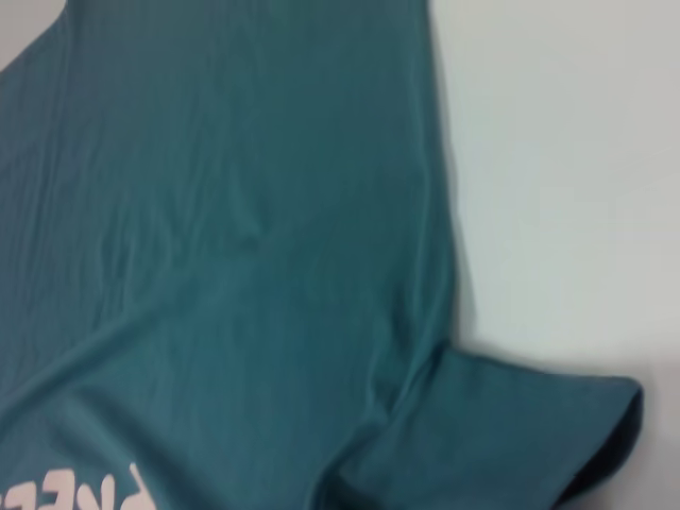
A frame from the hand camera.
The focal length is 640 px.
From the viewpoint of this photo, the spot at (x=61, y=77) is 584 mm away.
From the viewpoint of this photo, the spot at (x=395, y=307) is 278 mm away.
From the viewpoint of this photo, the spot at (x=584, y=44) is 266 mm away.
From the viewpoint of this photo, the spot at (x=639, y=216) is 229 mm away.
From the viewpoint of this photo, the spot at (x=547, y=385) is 229 mm away.
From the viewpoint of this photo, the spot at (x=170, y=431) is 336 mm away.
